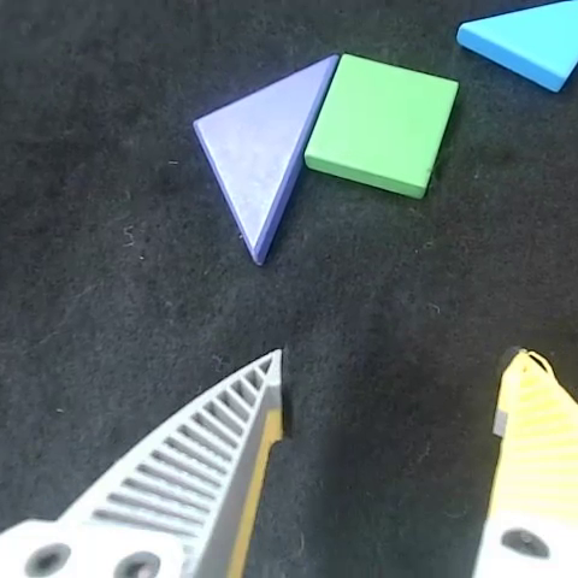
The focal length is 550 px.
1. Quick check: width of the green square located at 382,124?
around 3.7 centimetres
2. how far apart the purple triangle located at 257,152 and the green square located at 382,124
around 3.8 centimetres
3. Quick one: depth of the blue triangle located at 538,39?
around 16.4 centimetres
